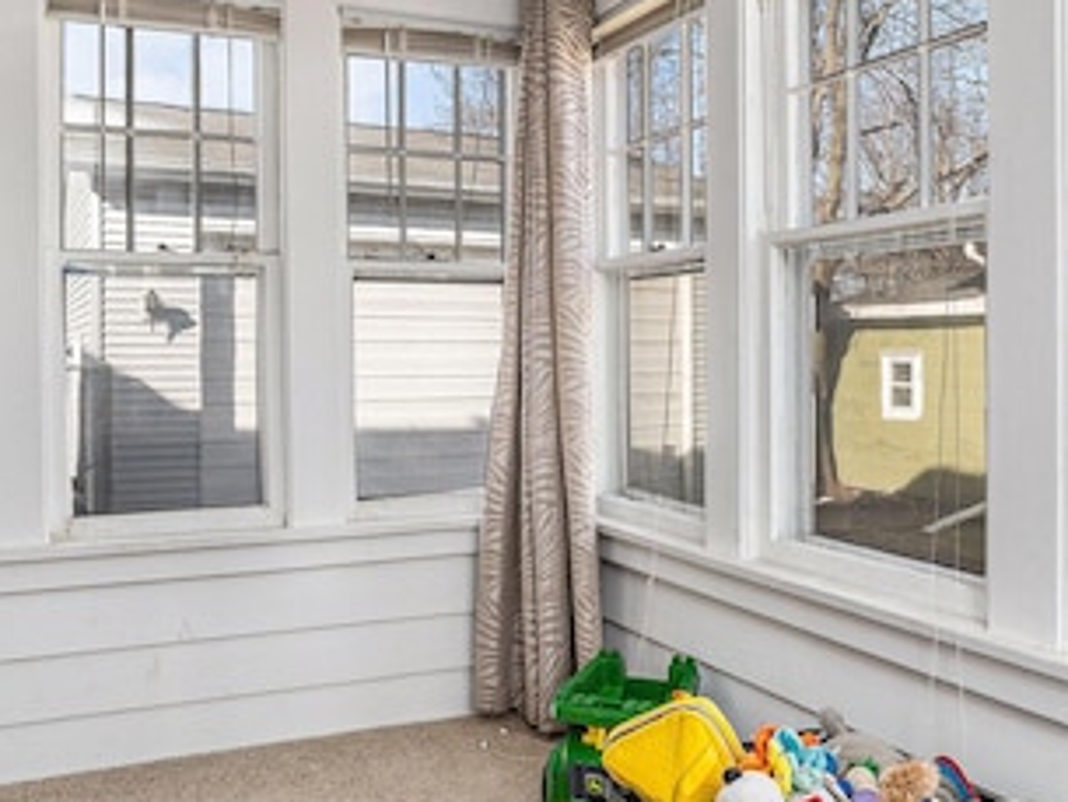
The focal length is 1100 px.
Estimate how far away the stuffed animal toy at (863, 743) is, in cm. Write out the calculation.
Edges: (818, 711), (902, 761)
True size ≈ 18.7 cm
Apparent size = √((902 - 818)² + (761 - 711)²) = 98 px
Depth = focal length · true size / apparent size = 1100 · 18.7 / 98 = 209.9 cm
